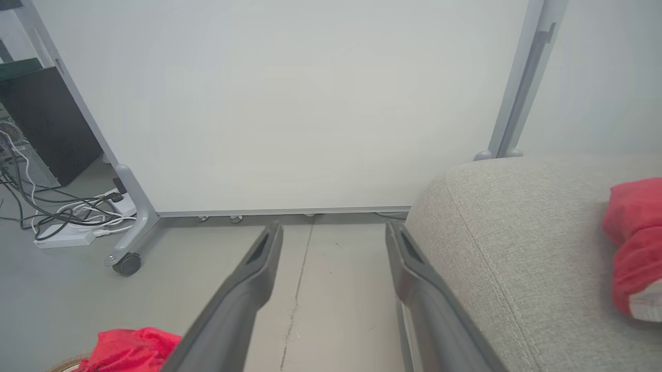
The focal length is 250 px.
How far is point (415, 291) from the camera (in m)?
0.077
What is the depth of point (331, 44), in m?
0.496
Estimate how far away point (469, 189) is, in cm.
31.3
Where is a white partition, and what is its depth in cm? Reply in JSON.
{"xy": [310, 103], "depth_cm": 56.6}
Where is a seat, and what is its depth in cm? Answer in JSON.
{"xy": [516, 232], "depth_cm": 23.7}
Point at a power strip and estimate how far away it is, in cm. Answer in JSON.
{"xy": [67, 232], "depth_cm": 82.5}
